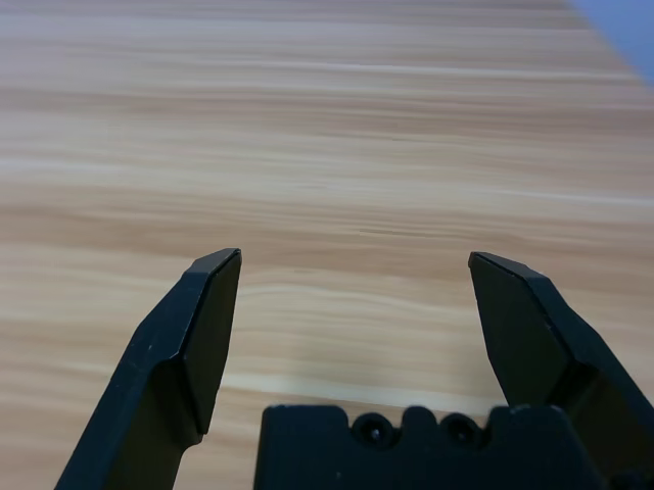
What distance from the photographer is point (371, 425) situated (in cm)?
6.2

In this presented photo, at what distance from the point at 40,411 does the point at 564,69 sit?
0.490m

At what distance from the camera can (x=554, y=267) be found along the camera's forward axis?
24.4 cm

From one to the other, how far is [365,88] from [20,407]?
0.351 m

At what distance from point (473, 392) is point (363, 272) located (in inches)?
3.56

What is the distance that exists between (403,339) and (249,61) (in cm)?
34.5

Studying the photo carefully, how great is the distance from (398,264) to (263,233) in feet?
0.301

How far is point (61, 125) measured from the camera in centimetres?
37.4

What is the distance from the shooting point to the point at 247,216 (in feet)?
0.928

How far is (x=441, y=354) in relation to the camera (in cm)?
21.2

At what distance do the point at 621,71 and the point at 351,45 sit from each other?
265 millimetres

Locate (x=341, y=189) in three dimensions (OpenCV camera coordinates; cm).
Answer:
(1.4, -4.1, 29.6)

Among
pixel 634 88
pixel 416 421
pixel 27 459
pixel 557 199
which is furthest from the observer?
pixel 634 88

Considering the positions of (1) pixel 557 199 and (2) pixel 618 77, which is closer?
(1) pixel 557 199

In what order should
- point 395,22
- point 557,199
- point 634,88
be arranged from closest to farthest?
point 557,199 < point 634,88 < point 395,22

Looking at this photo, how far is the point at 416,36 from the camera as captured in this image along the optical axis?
448 mm

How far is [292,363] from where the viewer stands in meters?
0.213

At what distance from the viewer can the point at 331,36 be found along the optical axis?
1.504 ft

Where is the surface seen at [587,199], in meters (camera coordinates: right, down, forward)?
(0.186, -0.032, 0.280)

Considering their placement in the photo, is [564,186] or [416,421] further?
[564,186]

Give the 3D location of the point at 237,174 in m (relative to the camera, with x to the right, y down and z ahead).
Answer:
(-0.066, -0.055, 0.313)

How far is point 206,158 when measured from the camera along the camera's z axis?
0.327m
